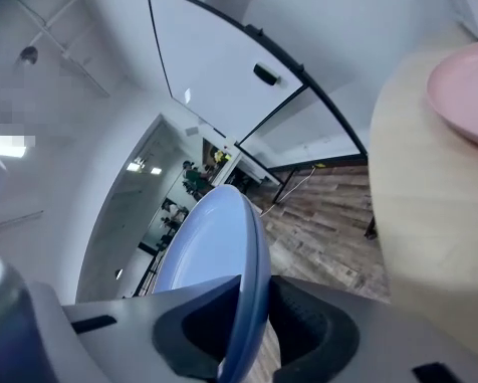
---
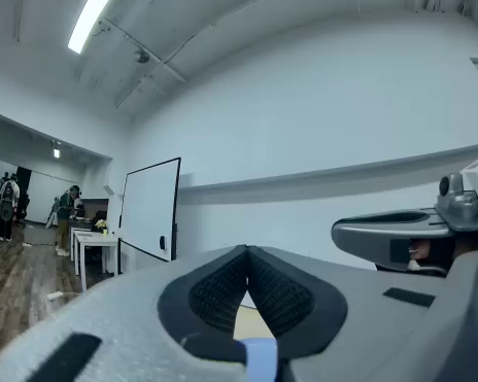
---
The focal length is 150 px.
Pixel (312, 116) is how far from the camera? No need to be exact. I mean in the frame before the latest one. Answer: 993 mm
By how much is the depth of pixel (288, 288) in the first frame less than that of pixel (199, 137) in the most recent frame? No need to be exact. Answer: 1406 mm
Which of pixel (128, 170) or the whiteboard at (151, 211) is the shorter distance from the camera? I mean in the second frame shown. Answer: The whiteboard at (151, 211)
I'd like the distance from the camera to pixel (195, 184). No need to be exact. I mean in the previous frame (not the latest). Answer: 3609 mm
